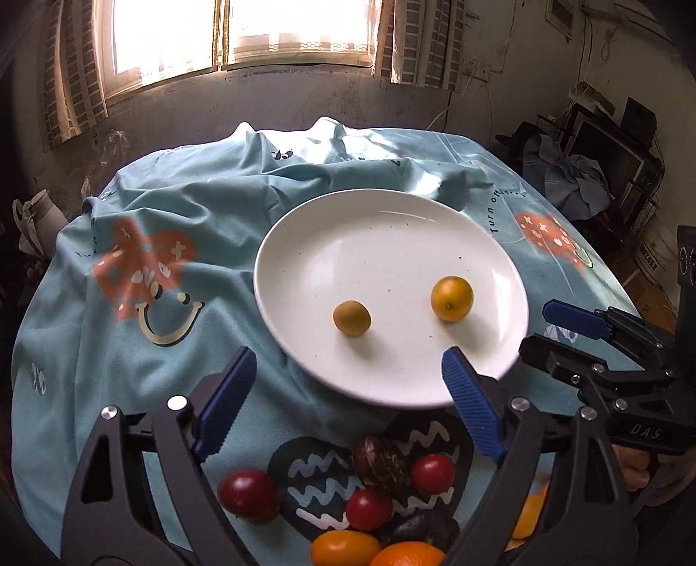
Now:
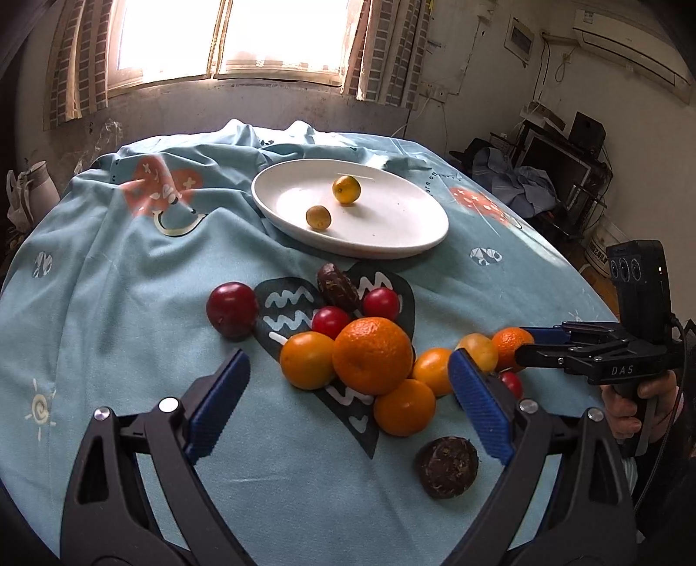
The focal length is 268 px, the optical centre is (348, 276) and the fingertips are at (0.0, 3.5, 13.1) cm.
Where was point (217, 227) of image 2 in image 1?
[215, 338]
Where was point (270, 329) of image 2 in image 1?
[297, 504]
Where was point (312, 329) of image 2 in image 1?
[348, 517]
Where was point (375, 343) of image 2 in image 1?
out of view
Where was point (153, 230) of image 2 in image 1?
[139, 343]
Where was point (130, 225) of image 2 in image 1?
[113, 335]
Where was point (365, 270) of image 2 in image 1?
[415, 421]
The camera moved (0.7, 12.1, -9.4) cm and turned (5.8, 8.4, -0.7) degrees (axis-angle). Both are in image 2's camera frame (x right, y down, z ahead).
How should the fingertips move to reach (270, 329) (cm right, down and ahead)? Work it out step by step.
Same point in image 1: (297, 504)
Lens distortion: too large to triangulate
Depth ≈ 19.8 cm
Right of the camera ≈ -6.0 cm
Down from the camera ≈ 4.1 cm
Offset = (right, down, depth) - fingertips = (-6.0, 4.1, 19.8) - (0.0, 3.5, 13.1) = (-6.0, 0.6, 6.7) cm
Between the fingers? no
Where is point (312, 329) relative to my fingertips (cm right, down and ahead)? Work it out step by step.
Same point in image 1: (348, 517)
Lens distortion: too large to triangulate
Depth ≈ 19.1 cm
Right of the camera = (x - centre x) × depth / focal length = (312 - 348) × 19.1 / 268 = -2.6 cm
Down from the camera = (y - centre y) × depth / focal length = (329 - 276) × 19.1 / 268 = 3.8 cm
Offset = (right, down, depth) - fingertips = (-2.6, 3.8, 19.1) - (0.0, 3.5, 13.1) = (-2.6, 0.3, 6.0) cm
Between the fingers? no
